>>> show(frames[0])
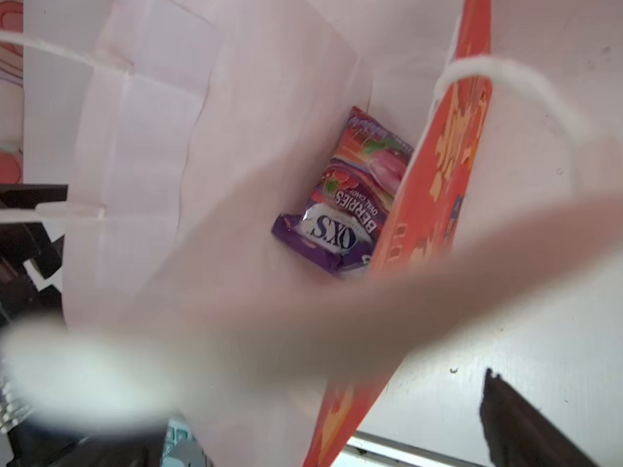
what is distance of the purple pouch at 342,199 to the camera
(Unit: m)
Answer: 0.288 meters
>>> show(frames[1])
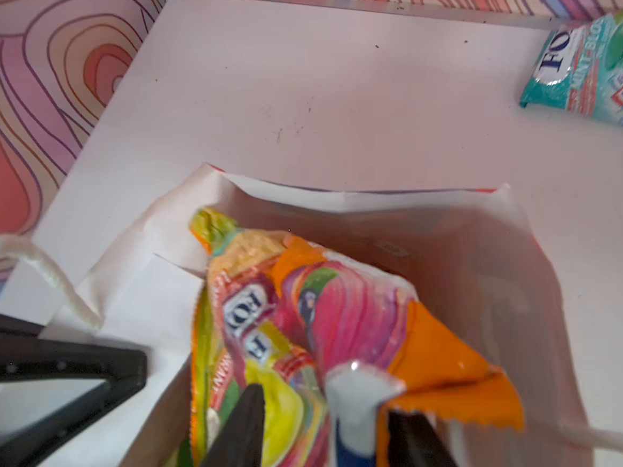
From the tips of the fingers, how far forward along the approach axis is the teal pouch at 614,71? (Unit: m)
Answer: 0.307 meters
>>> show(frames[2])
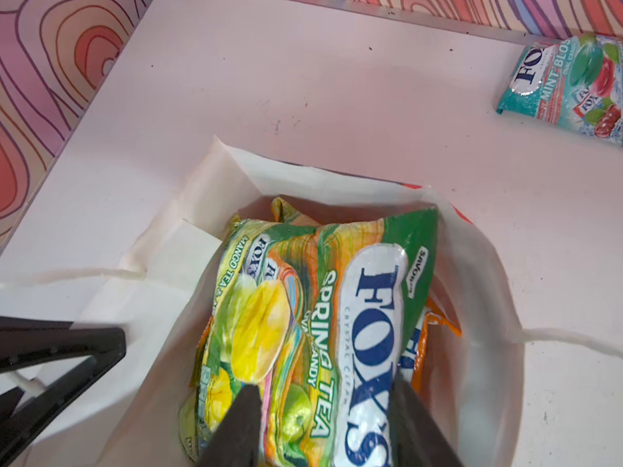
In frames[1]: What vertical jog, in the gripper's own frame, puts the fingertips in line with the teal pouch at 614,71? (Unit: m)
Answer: up 0.032 meters
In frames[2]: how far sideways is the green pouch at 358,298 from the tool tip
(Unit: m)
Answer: right 0.020 meters
